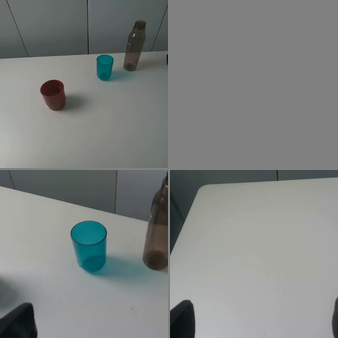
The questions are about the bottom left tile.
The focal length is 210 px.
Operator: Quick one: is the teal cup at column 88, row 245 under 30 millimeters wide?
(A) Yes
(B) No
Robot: B
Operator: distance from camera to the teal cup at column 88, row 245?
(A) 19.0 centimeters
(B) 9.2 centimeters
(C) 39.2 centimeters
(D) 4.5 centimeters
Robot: C
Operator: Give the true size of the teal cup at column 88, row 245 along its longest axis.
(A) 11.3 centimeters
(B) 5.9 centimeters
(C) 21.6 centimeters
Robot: A
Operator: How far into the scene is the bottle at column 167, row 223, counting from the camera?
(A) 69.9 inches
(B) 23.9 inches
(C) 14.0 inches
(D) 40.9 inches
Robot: C
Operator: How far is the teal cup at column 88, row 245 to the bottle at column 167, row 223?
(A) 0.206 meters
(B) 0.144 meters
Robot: B
